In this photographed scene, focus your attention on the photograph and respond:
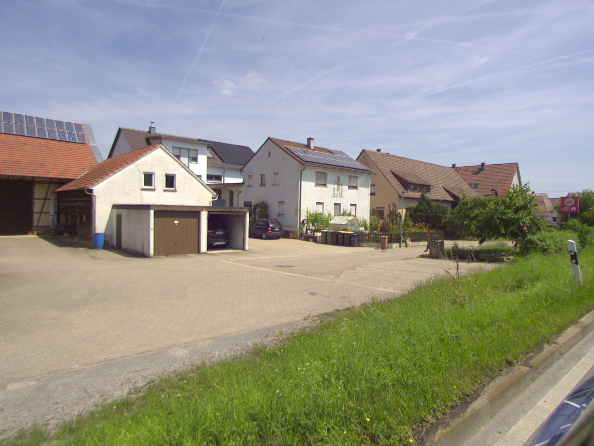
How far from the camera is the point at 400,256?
21604mm

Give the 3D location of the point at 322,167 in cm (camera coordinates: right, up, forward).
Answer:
(239, 502, 3474)

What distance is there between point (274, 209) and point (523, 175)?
57.2 metres

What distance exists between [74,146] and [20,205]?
718 centimetres

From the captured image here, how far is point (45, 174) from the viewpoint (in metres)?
27.9

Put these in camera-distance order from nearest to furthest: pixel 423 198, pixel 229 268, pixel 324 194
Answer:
1. pixel 229 268
2. pixel 324 194
3. pixel 423 198

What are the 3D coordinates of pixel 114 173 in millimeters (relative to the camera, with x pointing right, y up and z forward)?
(-11185, 2913, 22031)

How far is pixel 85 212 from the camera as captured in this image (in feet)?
73.8

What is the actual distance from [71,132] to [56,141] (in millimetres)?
2254

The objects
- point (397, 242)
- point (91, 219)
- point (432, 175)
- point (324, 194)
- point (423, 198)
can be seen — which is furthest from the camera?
point (432, 175)

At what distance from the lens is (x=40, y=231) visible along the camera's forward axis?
29183mm

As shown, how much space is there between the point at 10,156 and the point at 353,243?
27.5 m

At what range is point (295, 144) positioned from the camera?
37207mm

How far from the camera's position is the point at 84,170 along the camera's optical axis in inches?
1200

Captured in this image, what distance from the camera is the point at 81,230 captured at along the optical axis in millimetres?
23439

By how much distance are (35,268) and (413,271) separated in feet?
47.1

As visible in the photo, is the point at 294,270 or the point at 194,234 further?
the point at 194,234

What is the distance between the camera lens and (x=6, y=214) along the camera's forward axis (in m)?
28.0

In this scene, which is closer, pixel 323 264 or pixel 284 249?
pixel 323 264

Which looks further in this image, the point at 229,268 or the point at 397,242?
the point at 397,242

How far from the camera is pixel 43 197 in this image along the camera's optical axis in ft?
97.3

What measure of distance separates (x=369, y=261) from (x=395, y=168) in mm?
32509

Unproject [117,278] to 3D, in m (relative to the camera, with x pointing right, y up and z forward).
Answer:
(-5.74, -1.72, 11.53)
